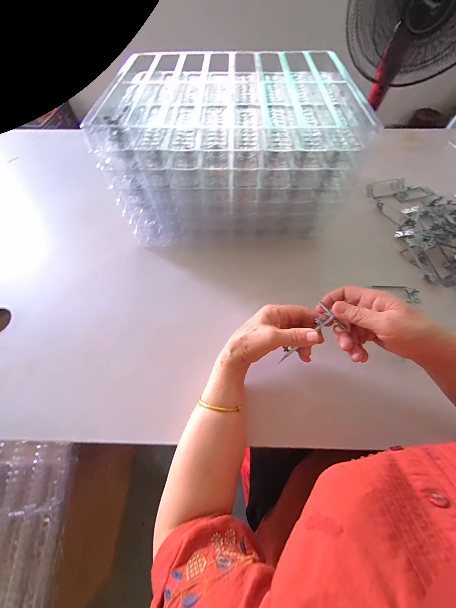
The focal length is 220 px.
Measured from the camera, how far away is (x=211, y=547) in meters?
0.222

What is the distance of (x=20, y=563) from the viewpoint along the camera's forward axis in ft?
1.371

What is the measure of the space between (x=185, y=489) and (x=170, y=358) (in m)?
0.293

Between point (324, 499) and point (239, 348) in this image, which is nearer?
point (324, 499)

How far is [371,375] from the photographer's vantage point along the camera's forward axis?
0.381 meters

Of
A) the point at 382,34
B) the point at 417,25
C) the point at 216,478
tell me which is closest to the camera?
the point at 216,478

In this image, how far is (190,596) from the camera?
0.188m

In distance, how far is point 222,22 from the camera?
156.7 cm

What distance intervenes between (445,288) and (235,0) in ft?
7.383

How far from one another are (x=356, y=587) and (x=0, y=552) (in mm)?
659

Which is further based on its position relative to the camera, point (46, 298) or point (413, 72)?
point (413, 72)

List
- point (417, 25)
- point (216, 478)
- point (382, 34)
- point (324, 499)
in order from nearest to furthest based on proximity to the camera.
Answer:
point (324, 499) < point (216, 478) < point (417, 25) < point (382, 34)

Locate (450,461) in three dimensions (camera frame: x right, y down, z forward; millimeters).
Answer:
(217, 154, 218)

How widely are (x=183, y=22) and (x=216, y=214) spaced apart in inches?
84.67

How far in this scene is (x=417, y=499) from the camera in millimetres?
199

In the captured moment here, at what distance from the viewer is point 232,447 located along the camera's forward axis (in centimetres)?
30.9

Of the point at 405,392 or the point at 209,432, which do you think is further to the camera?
the point at 405,392

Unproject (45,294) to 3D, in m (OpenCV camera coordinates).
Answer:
(-0.380, -0.020, 0.464)

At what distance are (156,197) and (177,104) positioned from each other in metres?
0.171

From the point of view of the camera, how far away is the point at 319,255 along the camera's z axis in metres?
0.491

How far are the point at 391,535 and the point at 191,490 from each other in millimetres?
199

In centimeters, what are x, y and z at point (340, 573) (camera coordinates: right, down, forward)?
(7.8, 18.6, 15.4)

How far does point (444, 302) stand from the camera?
463 mm
